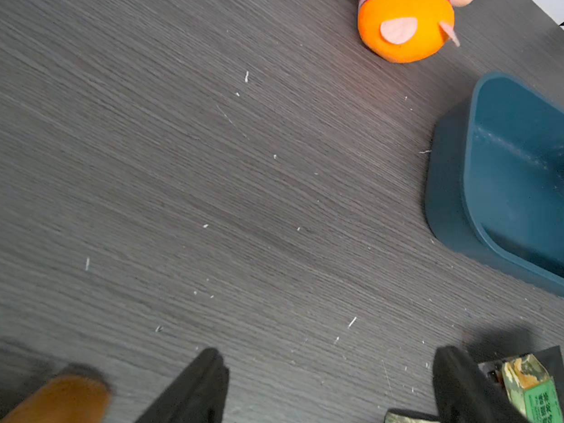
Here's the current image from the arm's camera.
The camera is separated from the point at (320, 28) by 28.5 centimetres.
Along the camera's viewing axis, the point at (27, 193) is 20.4 centimetres out.
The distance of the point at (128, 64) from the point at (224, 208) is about 12.0 centimetres.
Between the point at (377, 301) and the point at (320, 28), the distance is 24.2 centimetres.
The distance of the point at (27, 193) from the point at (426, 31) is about 30.9 centimetres.
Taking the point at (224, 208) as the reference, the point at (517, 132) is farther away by 7.1 centimetres.
